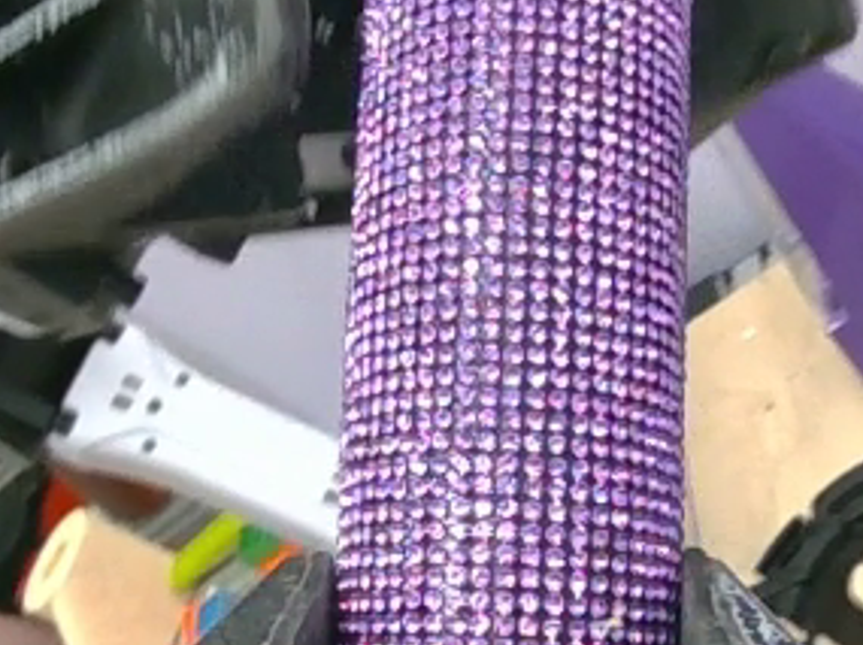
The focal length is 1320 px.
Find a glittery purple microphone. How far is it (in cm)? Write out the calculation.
Pixel: (510, 534)
Endpoints: (347, 396), (680, 403)
Size in pixels = √((680 - 347)² + (403 - 396)²) = 333 px
Actual size ≈ 3.5 cm
Distance = focal length · actual size / size in pixels = 1320 · 3.5 / 333 = 13.9 cm
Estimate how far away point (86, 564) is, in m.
1.09
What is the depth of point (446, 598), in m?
0.13
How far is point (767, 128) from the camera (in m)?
0.57
